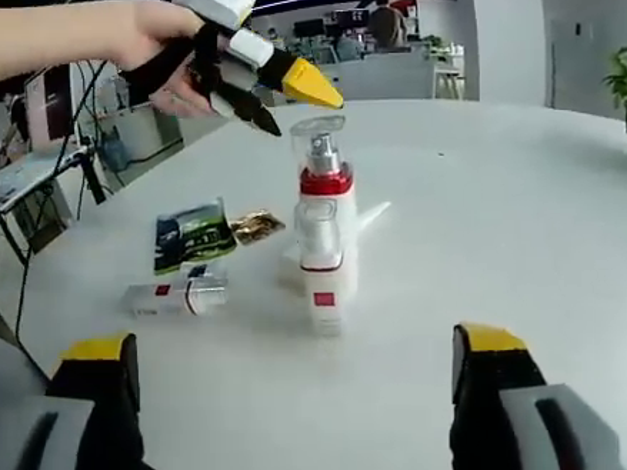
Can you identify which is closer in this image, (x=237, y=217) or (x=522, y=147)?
(x=237, y=217)

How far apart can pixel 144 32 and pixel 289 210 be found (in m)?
0.308

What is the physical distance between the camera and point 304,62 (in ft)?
0.652

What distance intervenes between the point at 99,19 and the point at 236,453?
331mm

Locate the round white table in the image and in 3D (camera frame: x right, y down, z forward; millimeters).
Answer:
[524, 245], at (253, 20, 296)

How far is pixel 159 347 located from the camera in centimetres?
24.9

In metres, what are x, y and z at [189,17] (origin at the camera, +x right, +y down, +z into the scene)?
(-0.097, -0.170, 0.177)

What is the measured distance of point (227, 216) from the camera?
44.3 cm

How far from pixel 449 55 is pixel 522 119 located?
4.162 m

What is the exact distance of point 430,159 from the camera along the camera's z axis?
1.706 feet

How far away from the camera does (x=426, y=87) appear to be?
1037 mm

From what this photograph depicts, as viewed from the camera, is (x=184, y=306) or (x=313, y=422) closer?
(x=313, y=422)

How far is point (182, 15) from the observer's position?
0.564 feet

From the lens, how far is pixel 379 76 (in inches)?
44.28

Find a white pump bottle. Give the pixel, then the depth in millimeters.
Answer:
(324, 193), 211 millimeters

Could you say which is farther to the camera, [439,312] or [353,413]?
[439,312]

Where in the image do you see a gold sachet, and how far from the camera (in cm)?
[259,227], 40.5 cm

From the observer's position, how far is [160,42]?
182mm

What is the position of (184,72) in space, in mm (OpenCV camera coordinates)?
(-114, -143, 220)

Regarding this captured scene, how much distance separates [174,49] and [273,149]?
486mm

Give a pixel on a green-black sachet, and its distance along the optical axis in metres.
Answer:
(194, 237), 0.401 metres
